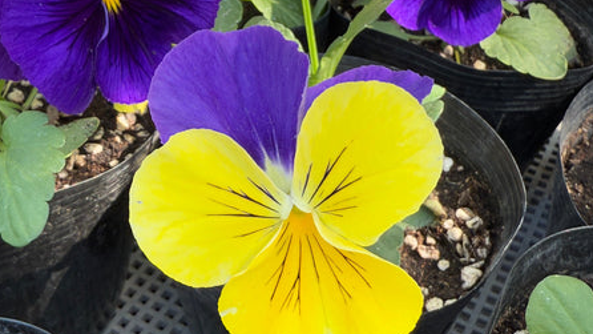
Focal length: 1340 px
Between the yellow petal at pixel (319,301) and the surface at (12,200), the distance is 10cm.
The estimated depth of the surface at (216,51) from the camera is 30cm.
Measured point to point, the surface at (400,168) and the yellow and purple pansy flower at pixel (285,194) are 3cm apart.
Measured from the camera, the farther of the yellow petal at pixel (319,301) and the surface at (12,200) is the surface at (12,200).
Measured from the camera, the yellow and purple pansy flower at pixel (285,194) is 30cm away.
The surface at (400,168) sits 28cm from the camera.
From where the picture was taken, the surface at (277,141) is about 31cm away.
